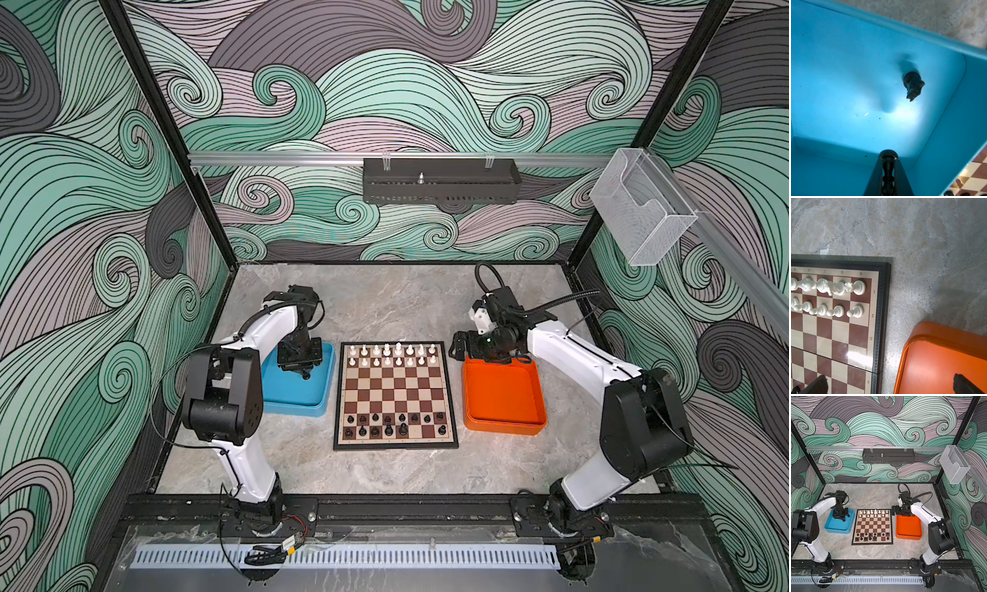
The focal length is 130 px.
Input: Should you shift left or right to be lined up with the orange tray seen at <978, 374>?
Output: Right.
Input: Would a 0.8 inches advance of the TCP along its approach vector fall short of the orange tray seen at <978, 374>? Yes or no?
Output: Yes.
